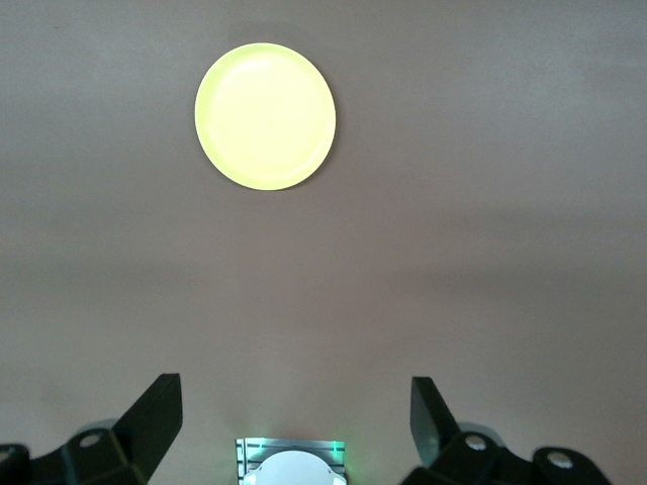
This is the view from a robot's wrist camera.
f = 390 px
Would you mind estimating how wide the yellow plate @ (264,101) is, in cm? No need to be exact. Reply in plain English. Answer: Side to side, the width of the yellow plate @ (264,101) is about 19 cm.
